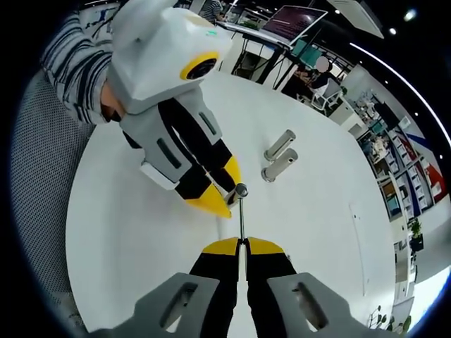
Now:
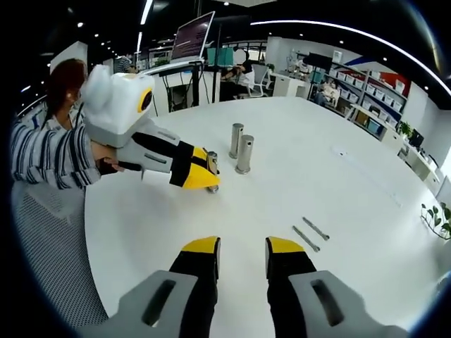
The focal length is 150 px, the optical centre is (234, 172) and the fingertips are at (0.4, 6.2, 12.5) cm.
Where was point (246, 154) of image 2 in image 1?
[281, 166]
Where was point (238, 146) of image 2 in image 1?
[278, 153]
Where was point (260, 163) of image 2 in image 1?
[286, 181]
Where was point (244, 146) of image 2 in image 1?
[285, 159]
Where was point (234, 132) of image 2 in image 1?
[283, 137]
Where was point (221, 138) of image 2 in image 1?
[267, 134]
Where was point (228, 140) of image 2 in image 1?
[271, 138]
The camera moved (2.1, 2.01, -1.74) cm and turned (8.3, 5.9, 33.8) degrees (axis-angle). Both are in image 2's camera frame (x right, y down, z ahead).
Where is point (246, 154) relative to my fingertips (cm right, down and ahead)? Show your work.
In image 1: (281, 166)
Lens distortion: too large to triangulate
Estimated depth: about 23.0 cm
Right of the camera = (x - centre x) * depth / focal length = (246 - 234) * 23.0 / 150 = 1.8 cm
Down from the camera = (y - centre y) * depth / focal length = (154 - 172) * 23.0 / 150 = -2.8 cm
From the fingertips = (right, down, depth) - fingertips = (1.8, -2.8, 23.0) - (0.4, 6.2, 12.5) = (1.4, -9.0, 10.5) cm
Between the fingers? no
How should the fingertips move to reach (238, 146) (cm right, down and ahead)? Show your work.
In image 1: (278, 153)
Lens distortion: too large to triangulate
Estimated depth: about 27.0 cm
Right of the camera = (x - centre x) * depth / focal length = (238 - 234) * 27.0 / 150 = 0.7 cm
Down from the camera = (y - centre y) * depth / focal length = (146 - 172) * 27.0 / 150 = -4.7 cm
From the fingertips = (right, down, depth) - fingertips = (0.7, -4.7, 27.0) - (0.4, 6.2, 12.5) = (0.3, -10.9, 14.5) cm
Between the fingers? no
